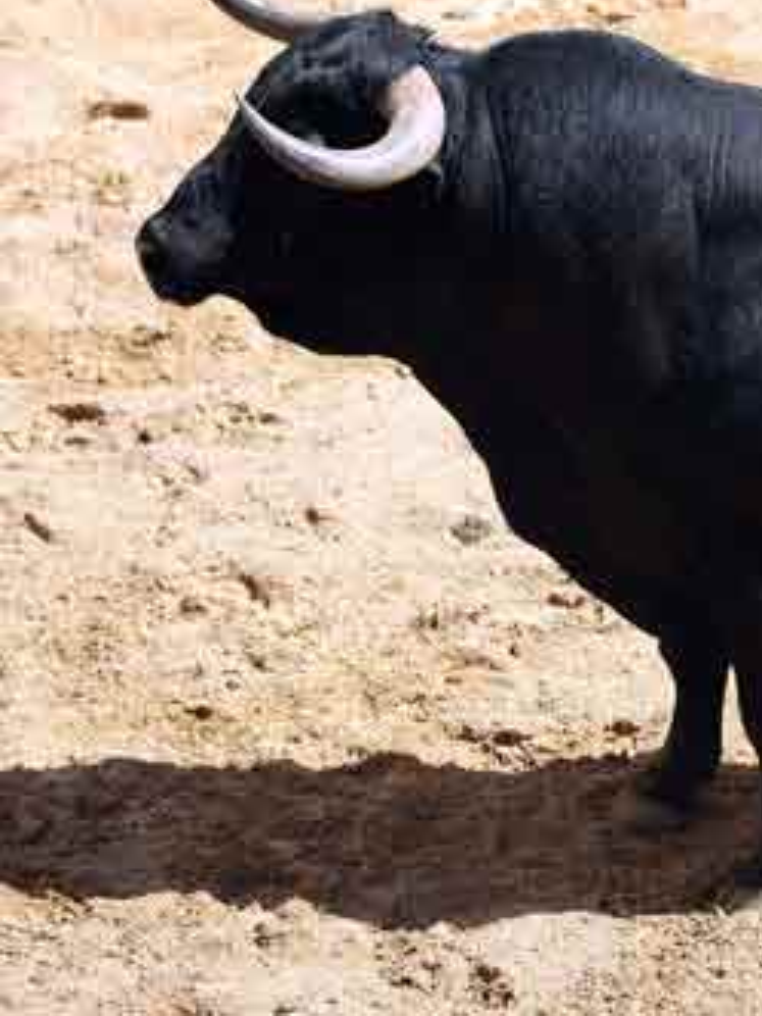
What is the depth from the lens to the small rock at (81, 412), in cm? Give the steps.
Opposite edges: (50, 411), (106, 411)
Physical size across the line of sight ≈ 15.1 cm
Size in the image = 106 - 50 = 56 px
Focal length ≈ 6410 px
Distance from the camera = focal length × physical size / size in the image = 6410 × 15.1 / 56 = 1728.4 cm
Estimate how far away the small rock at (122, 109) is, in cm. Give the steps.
Opposite edges: (86, 108), (149, 110)
Physical size across the line of sight ≈ 20.1 cm
Size in the image = √((149 - 86)² + (110 - 108)²) = 63 px
Distance from the camera = focal length × physical size / size in the image = 6410 × 20.1 / 63 = 2045.1 cm
